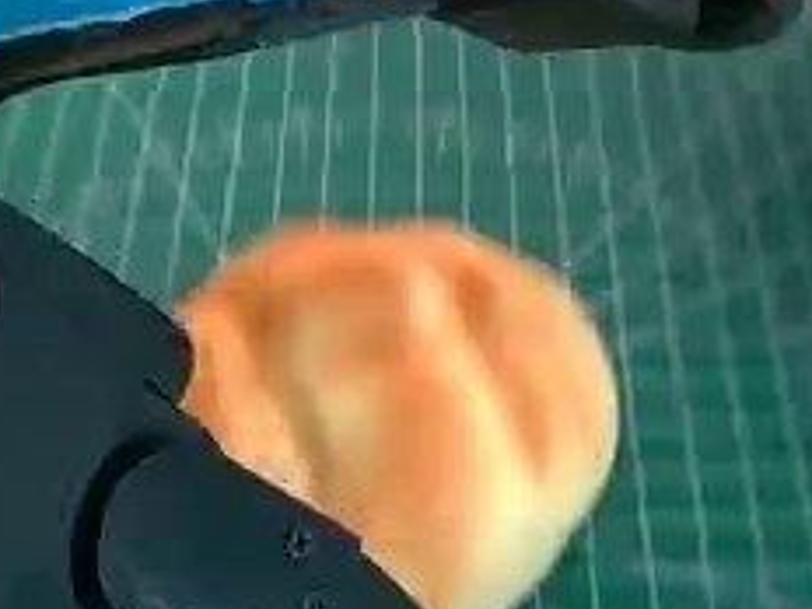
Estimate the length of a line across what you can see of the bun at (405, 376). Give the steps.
Physical size ≈ 6.7 cm
Endpoints: (250, 245), (579, 523)
Apparent size = √((579 - 250)² + (523 - 245)²) = 431 px
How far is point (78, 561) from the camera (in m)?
0.09
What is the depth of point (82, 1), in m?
0.06
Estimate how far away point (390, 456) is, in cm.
19.2
